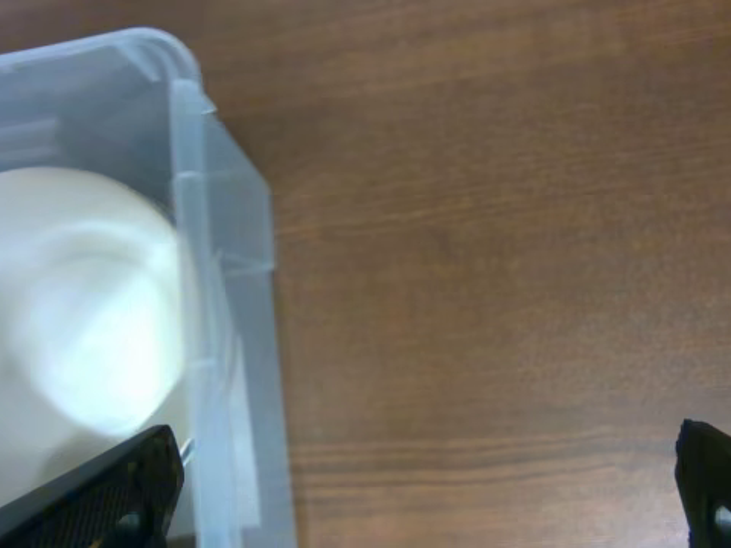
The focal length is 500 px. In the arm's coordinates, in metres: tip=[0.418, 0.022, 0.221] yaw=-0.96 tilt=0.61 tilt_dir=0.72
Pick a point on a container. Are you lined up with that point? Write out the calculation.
Container: at (93, 104)
Going straight down, the gripper lands at: (445, 387)
Offset right in the image ~ -0.181 m
Offset up in the image ~ 0.150 m
Image right, in the arm's axes = (cos(yaw), sin(yaw)) = (cos(-0.96), sin(-0.96)) = (0.574, -0.819)
Image up, in the arm's axes = (-sin(yaw), cos(yaw)) = (0.819, 0.574)
Move = offset right * image right + offset up * image up = -0.181 * (0.574, -0.819) + 0.150 * (0.819, 0.574) = (0.019, 0.234) m
Target = tip + move = (0.418, 0.022) + (0.019, 0.234) = (0.437, 0.256) m
Distance to move = sqrt(0.019**2 + 0.234**2) = 0.235 m
Lined up (within 0.02 m)? 0.235 >= 0.02, so no
